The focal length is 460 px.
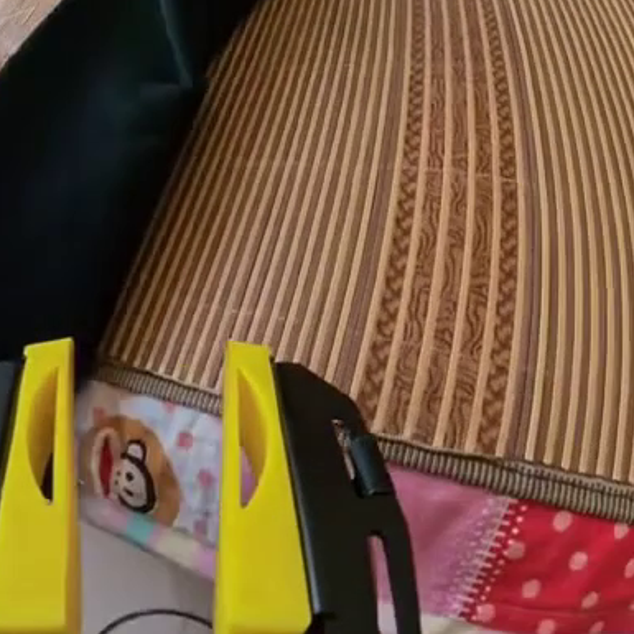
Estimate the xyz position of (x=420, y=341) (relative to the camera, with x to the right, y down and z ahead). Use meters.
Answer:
(0.042, 0.009, 0.188)

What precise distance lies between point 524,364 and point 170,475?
0.507ft

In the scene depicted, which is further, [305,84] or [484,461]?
[305,84]

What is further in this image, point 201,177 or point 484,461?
point 201,177

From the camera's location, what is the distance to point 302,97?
25.3cm

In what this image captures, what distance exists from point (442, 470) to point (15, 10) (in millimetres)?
631

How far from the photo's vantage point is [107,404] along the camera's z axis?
20.0 centimetres

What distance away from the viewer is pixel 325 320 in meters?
0.20

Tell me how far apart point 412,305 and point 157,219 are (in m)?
0.14

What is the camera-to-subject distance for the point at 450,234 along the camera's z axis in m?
0.20

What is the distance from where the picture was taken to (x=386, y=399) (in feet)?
0.59

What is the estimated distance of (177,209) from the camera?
0.769ft

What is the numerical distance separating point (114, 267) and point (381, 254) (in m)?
0.13

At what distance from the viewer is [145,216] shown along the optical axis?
0.23m

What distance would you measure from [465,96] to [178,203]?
0.543 ft

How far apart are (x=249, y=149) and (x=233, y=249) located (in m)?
0.06

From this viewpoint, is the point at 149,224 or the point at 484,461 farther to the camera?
the point at 149,224

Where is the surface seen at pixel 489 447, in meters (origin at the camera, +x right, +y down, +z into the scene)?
(0.067, 0.045, 0.169)

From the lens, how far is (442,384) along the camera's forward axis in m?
0.18

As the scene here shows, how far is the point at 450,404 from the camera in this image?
17.7 cm

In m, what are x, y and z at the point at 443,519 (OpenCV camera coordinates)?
(0.052, 0.073, 0.166)
